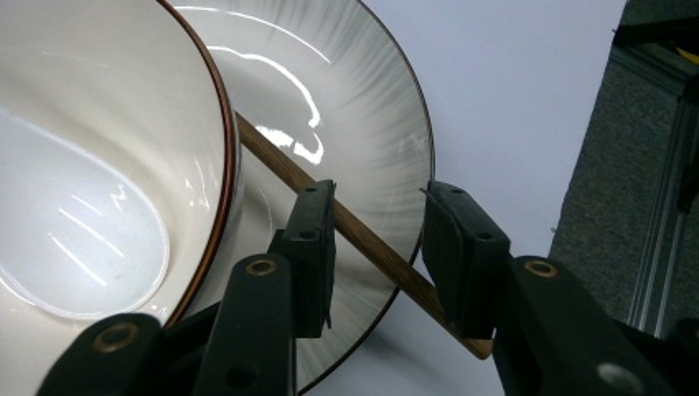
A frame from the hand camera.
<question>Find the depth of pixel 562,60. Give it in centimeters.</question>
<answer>18.4</answer>
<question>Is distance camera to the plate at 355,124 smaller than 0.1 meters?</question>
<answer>no</answer>
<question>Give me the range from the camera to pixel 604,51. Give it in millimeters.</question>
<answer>188</answer>
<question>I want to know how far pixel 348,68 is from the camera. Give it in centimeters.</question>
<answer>14.8</answer>
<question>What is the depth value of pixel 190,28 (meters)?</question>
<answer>0.084</answer>
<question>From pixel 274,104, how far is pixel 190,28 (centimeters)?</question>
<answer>6.6</answer>
